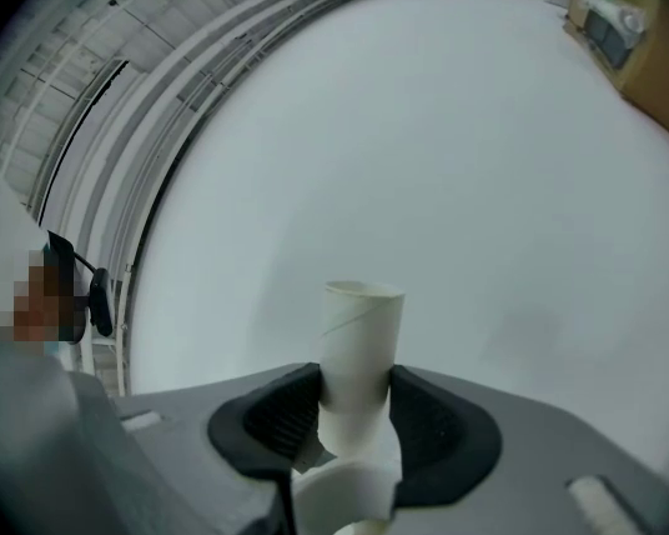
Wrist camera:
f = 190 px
Q1. If I'm looking through this camera, how far away is pixel x=207, y=380? Round it.
A1. Around 36 cm.

Q2. For the log: distance between the bare cardboard tube at pixel x=361, y=328 and pixel x=330, y=431? Round it.
A2. Around 8 cm.

Q3. Which is closer to where the photo was taken from, the bare cardboard tube at pixel x=361, y=328 or pixel x=403, y=214?
A3. The bare cardboard tube at pixel x=361, y=328.

Q4. Based on this photo, what's the distance between pixel x=232, y=354 and pixel x=458, y=285? Round it.
A4. Around 40 cm.

Q5. Pixel x=275, y=358 and pixel x=330, y=431: which of them is farther from the lens?
A5. Pixel x=275, y=358.

Q6. Could you estimate how far pixel x=232, y=354 is from the camera? Round it.
A6. Around 33 cm.

Q7. which is deeper pixel x=312, y=349 or pixel x=458, y=285
A7. Pixel x=312, y=349.

